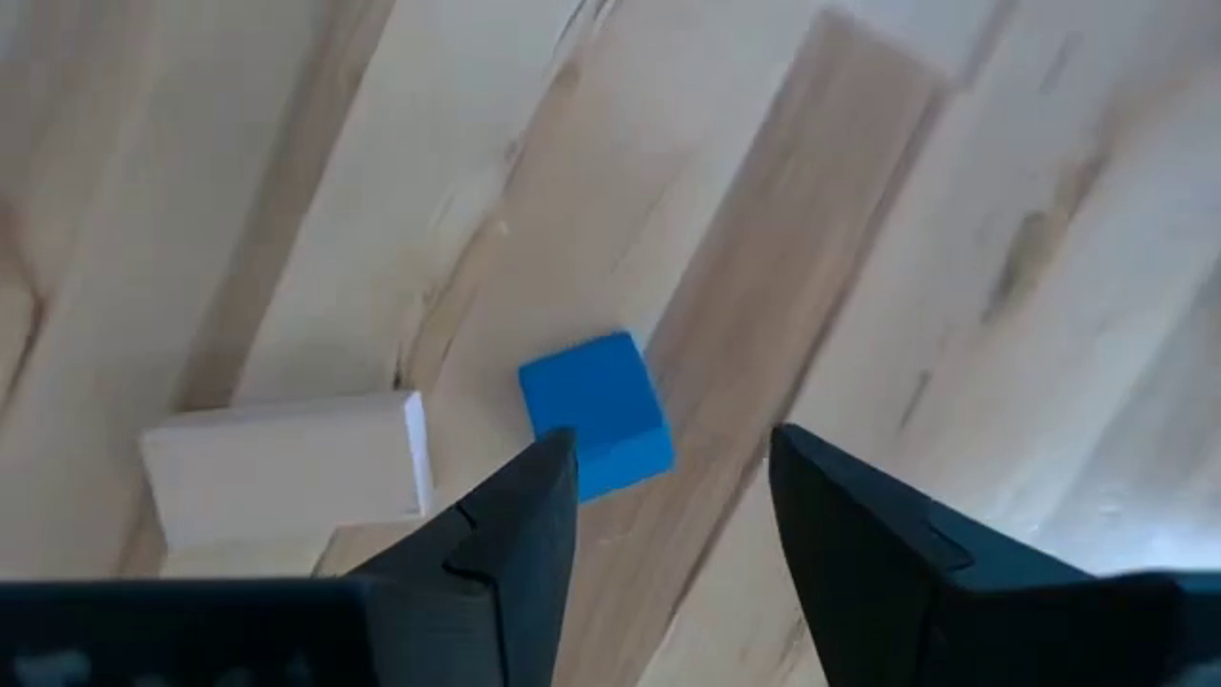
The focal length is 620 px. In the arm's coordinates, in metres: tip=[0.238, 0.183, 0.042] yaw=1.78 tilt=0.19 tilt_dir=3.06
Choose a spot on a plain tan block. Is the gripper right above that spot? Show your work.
Plain tan block: at (287, 474)
Spot straight below the gripper: (652, 390)
Error right in the image ≈ -0.093 m
Error up in the image ≈ -0.023 m
Image right, in the arm's axes = (cos(yaw), sin(yaw)) = (cos(1.78), sin(1.78)) = (-0.208, 0.978)
Image up, in the arm's axes = (-sin(yaw), cos(yaw)) = (-0.978, -0.208)
Move = error right · image right + error up · image up = -0.093 · (-0.208, 0.978) + (-0.023) · (-0.978, -0.208) = (0.042, -0.086) m
New position = tip + move = (0.238, 0.183) + (0.042, -0.086) = (0.280, 0.097) m
Length of the move = √(0.042² + (-0.086)²) = 0.096 m
Lined up (within 0.02 m)? 0.096 ≥ 0.02, so no
